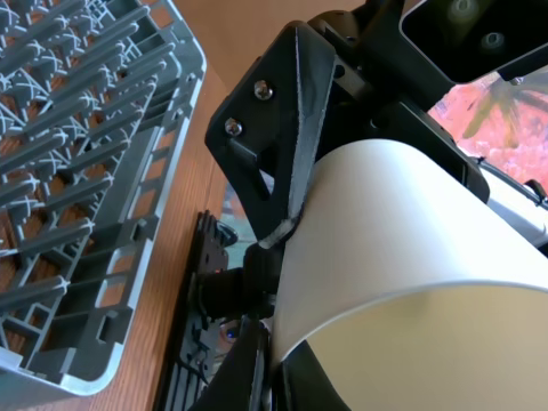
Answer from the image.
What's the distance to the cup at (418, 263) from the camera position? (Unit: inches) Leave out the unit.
3
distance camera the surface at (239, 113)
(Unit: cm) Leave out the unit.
15
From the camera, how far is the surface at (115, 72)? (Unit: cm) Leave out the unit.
47
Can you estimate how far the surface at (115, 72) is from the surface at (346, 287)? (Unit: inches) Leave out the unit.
19
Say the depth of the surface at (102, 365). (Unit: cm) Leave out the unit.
26
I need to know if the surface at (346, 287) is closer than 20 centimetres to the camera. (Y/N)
Y
